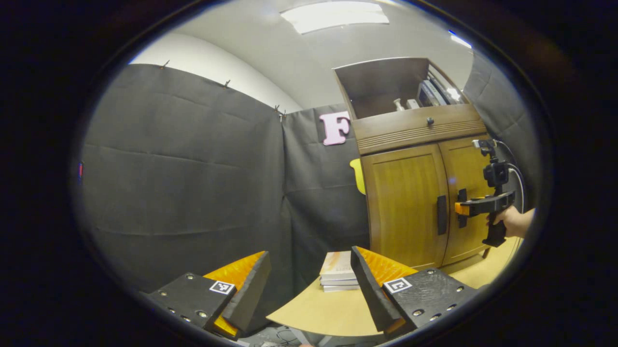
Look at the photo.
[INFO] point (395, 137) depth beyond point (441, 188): 3.1 inches
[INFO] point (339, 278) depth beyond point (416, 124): 2.3 inches
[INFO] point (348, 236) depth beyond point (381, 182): 16.3 inches
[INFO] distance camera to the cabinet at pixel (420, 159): 13.5 inches
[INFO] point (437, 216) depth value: 12.5 inches
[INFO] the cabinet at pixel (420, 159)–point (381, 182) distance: 5.5 inches
